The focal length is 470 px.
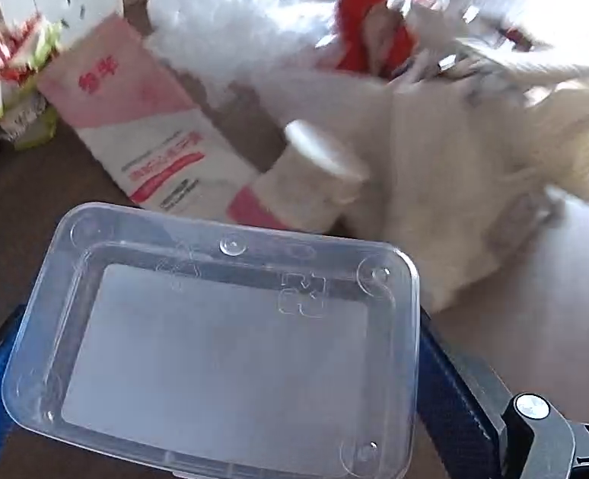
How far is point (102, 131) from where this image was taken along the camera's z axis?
186mm

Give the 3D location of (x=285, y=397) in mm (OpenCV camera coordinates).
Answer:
(-1, 33, 95)

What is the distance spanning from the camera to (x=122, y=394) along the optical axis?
0.283 ft

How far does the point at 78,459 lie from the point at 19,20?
198 mm

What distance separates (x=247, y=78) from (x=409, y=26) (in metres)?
0.063

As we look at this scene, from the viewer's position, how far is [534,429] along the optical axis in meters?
0.072

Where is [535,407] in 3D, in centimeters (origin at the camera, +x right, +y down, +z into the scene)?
(4.7, 3.3, 7.8)

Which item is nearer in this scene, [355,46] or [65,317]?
[65,317]

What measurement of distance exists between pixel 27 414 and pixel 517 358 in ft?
0.521

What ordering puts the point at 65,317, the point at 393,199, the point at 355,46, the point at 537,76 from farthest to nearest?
the point at 355,46 > the point at 393,199 > the point at 537,76 > the point at 65,317

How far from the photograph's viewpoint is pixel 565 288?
0.176 metres

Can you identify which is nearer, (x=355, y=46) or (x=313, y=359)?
(x=313, y=359)

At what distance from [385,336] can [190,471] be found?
49mm

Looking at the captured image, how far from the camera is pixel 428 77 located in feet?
0.450

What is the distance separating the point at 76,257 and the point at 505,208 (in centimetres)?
13.8

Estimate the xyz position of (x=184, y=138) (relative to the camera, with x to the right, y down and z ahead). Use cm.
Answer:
(-4.7, -4.4, 19.6)

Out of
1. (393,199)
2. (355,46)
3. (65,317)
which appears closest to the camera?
(65,317)

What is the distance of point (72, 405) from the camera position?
82 millimetres

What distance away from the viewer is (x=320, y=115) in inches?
5.98

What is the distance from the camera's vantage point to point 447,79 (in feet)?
0.429

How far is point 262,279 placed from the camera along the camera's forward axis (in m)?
0.106

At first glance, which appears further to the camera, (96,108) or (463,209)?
(96,108)

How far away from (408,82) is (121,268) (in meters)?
0.102
